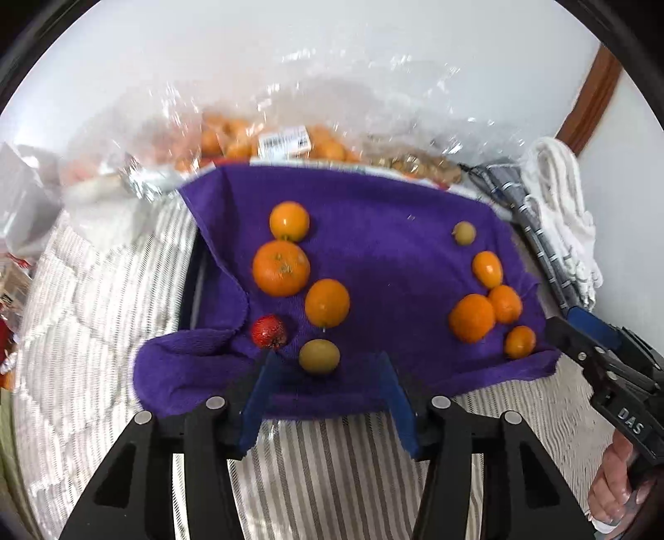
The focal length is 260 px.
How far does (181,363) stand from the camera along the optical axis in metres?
0.115

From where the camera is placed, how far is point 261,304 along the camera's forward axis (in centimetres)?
17.8

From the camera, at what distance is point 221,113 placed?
0.239 meters

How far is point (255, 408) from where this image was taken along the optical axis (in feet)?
0.260

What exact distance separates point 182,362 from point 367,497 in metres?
0.146

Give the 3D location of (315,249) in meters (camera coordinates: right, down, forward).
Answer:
(-0.011, -0.033, 0.214)

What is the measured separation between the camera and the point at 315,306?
16.3cm

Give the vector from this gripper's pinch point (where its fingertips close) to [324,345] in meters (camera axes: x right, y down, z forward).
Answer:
(-0.002, 0.001, 0.025)

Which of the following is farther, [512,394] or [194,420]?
[512,394]

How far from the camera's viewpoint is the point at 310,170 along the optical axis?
0.223 m

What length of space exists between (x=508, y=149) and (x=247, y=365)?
16.94 inches

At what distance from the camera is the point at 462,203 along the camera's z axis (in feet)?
0.859

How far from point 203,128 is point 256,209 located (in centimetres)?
13.0

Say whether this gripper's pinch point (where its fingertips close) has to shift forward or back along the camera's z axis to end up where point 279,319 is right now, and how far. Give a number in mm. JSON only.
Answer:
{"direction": "forward", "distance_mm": 31}

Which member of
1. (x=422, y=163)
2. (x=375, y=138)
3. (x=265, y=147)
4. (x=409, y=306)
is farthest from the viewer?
(x=422, y=163)

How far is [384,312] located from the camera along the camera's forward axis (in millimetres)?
197

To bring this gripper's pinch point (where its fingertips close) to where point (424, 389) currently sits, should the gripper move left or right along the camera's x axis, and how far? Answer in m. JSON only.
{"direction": "right", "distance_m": 0.035}

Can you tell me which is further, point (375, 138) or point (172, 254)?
point (375, 138)

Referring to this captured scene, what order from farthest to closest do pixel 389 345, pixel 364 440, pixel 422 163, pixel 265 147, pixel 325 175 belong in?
pixel 422 163
pixel 265 147
pixel 325 175
pixel 389 345
pixel 364 440

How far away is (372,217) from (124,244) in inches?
9.83

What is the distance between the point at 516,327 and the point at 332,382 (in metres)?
0.184

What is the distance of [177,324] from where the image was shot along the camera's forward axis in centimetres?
13.1

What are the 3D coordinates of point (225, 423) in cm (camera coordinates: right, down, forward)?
(-3.2, 4.2, 6.7)

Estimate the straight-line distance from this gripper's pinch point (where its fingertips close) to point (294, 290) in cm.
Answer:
5.9

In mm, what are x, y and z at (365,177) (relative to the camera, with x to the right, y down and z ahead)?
(38, -110, 237)

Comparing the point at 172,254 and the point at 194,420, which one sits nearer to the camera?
the point at 194,420

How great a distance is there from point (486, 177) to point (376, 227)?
25.1cm
